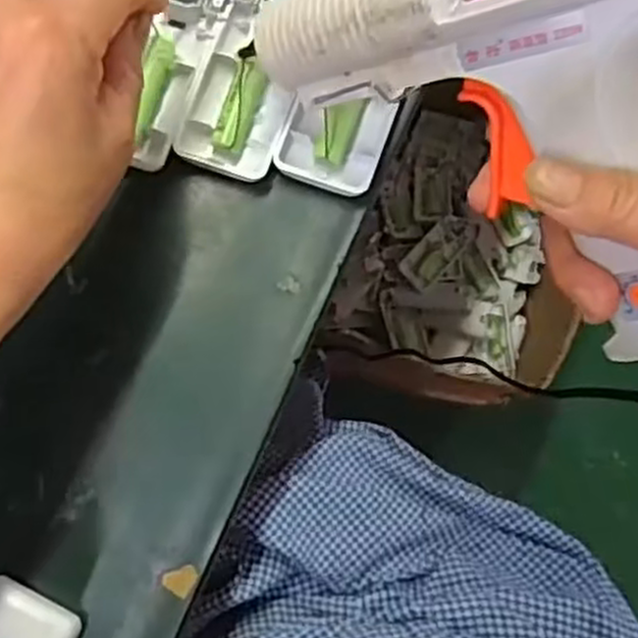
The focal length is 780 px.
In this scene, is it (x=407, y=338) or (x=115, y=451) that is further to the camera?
(x=407, y=338)

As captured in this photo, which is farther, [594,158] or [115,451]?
[115,451]

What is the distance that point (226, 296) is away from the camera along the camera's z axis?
1.170 feet

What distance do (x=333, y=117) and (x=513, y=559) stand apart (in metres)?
0.261

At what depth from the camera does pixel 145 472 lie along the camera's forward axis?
345 millimetres

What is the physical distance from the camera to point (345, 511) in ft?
1.490

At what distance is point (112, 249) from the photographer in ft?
1.173

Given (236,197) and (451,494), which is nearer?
(236,197)

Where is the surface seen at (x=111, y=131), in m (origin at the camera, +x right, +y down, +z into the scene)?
(-0.072, -0.065, 0.264)

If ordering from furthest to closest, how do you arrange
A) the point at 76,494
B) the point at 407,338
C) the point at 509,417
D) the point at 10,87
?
the point at 509,417 → the point at 407,338 → the point at 76,494 → the point at 10,87

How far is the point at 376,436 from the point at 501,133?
244 mm

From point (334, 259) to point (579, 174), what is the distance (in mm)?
127

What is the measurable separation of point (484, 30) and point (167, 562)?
24.7 centimetres

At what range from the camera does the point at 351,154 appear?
0.362 metres

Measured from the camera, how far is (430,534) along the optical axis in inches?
17.87

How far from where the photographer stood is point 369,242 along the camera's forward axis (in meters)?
0.887

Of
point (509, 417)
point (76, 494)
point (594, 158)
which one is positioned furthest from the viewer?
point (509, 417)

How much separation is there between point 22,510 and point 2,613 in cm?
4.4

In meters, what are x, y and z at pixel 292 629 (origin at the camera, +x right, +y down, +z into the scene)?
(-0.014, 0.161, 0.414)

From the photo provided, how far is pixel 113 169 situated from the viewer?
0.874 ft

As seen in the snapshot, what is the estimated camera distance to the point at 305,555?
438 millimetres

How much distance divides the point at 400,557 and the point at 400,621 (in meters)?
0.051

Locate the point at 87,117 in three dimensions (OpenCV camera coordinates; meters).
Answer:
(-0.076, -0.066, 0.250)
